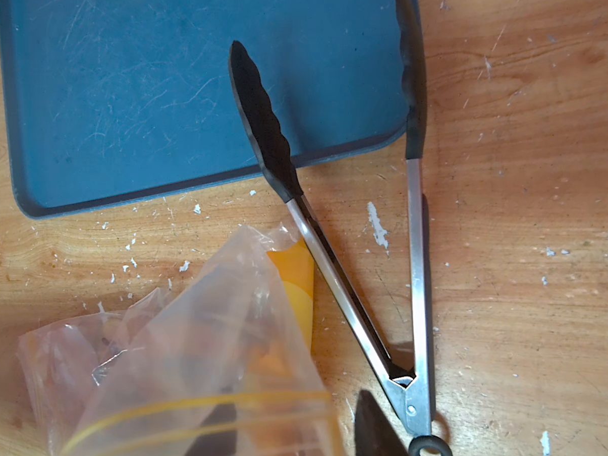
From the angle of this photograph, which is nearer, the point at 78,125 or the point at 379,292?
the point at 379,292

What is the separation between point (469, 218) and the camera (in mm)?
197

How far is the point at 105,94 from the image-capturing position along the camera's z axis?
0.948ft

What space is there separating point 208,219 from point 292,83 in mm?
113

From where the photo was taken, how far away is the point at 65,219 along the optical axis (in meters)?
0.320

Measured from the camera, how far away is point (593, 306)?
0.586ft

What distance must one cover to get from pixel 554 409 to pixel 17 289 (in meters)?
0.462

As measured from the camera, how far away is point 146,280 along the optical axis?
286 millimetres

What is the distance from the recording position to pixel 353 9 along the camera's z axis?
0.695 feet

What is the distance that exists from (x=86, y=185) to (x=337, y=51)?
0.802ft

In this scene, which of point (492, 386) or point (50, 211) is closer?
point (492, 386)

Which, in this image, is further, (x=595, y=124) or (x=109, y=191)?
(x=109, y=191)

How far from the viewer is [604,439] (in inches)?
7.06

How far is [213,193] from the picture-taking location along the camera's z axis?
0.259m

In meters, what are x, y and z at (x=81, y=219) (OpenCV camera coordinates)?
(-0.208, -0.008, 0.312)

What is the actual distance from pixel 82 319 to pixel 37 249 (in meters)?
0.088

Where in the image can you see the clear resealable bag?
[190,342]

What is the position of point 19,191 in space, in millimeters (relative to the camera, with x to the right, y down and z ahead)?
(-279, -33, 325)
